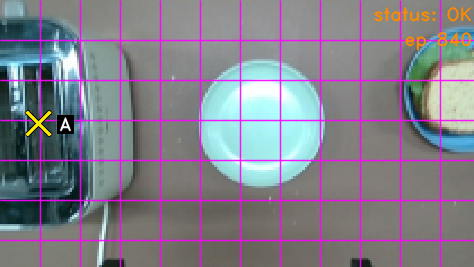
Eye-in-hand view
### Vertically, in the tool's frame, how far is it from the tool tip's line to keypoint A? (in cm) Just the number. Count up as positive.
3.4

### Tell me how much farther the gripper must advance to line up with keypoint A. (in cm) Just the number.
30.1

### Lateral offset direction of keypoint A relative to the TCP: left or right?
left

